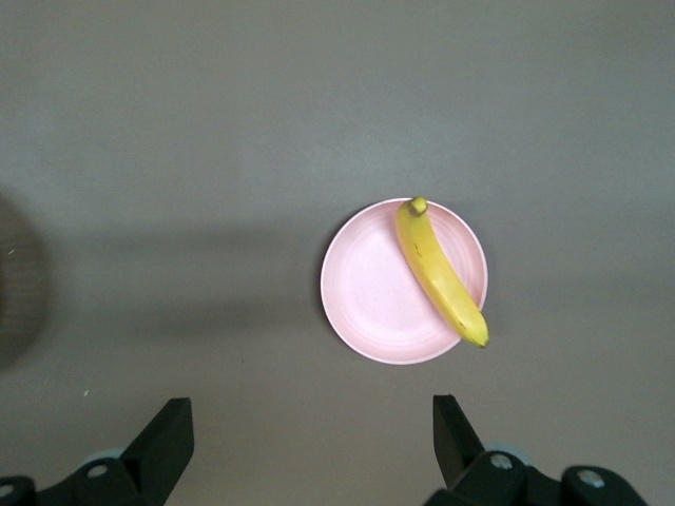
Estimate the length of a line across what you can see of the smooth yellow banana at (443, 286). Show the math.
Physical span ≈ 17.3 cm
Opposite edges: (403, 203), (470, 342)
Span in pixels = √((470 − 403)² + (342 − 203)²) = 154 px
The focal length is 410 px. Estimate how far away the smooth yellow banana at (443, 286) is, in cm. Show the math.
Distance from the camera = focal length × physical span / span in pixels = 410 × 17.3 / 154 = 46.1 cm
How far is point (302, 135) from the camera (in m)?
0.465
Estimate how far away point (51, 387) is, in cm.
48.0
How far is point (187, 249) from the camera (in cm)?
47.1
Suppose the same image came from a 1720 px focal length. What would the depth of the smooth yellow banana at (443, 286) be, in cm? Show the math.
Distance from the camera = focal length × physical span / span in pixels = 1720 × 17.3 / 154 = 193.2 cm
